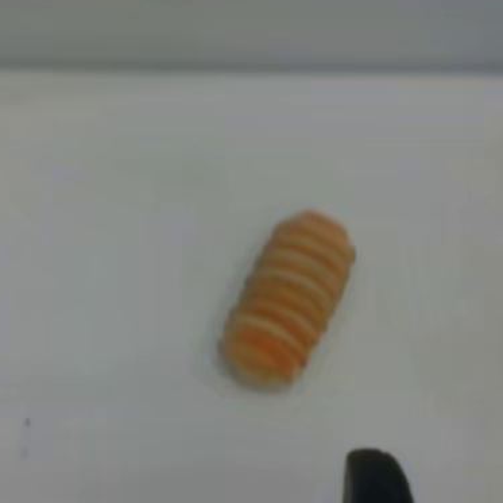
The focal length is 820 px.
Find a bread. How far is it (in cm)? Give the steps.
Position in the image: (287, 297)
Opposite edges: (246, 279), (329, 321)
Size in the image = sqrt((329 - 246)**2 + (321 - 279)**2) = 93 px
True size ~ 6.3 cm
Depth = focal length * true size / size in the image = 820 * 6.3 / 93 = 55.5 cm
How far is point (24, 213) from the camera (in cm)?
62.4
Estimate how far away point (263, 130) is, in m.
0.695
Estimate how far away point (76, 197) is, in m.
0.637
